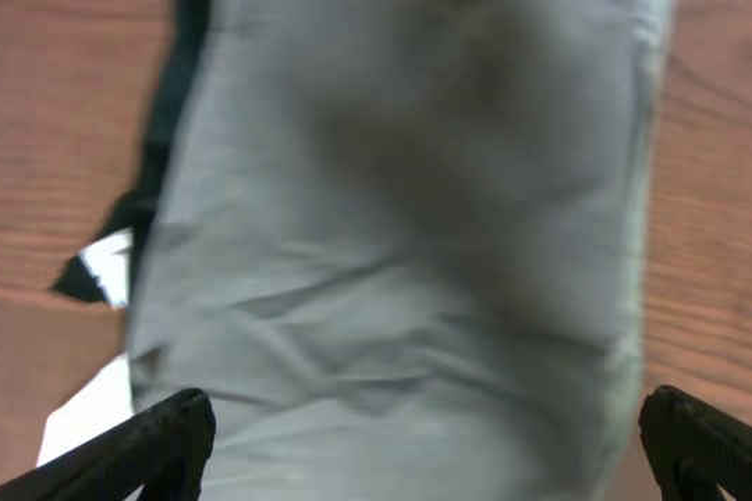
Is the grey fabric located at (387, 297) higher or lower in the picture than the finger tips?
higher
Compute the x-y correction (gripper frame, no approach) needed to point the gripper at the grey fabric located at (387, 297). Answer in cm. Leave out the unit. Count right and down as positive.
(-2.0, 4.4)
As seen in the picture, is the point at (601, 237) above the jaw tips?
yes
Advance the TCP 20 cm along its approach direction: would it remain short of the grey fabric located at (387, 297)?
no
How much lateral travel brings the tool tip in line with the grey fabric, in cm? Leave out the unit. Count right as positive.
-2.0
